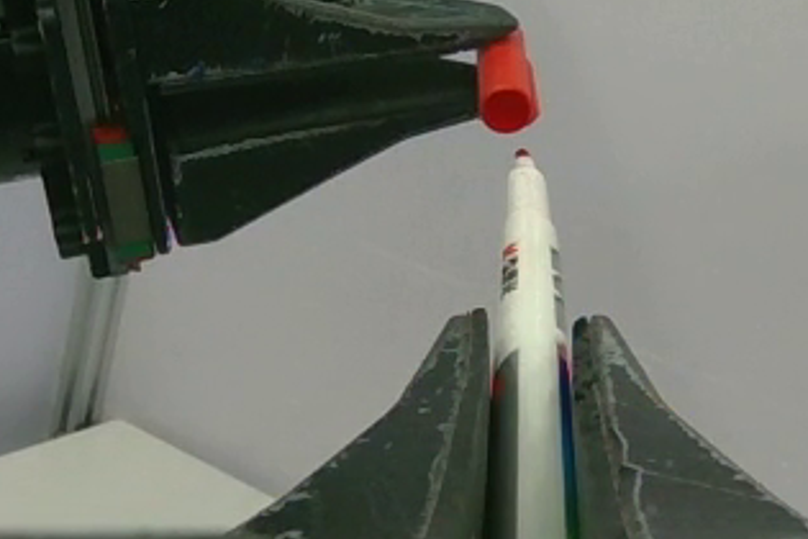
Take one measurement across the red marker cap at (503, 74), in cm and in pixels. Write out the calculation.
Actual span ≈ 2.0 cm
Opposite edges: (498, 42), (513, 131)
Span in pixels = √((513 − 498)² + (131 − 42)²) = 90 px
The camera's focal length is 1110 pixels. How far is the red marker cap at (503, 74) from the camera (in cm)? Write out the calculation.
Distance = focal length × actual span ÷ span in pixels = 1110 × 2.0 ÷ 90 = 24.7 cm
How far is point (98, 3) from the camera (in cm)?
21.3
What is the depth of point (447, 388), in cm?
11.3
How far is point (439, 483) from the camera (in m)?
0.088
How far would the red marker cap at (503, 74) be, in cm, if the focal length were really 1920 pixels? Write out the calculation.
Distance = focal length × actual span ÷ span in pixels = 1920 × 2.0 ÷ 90 = 42.7 cm
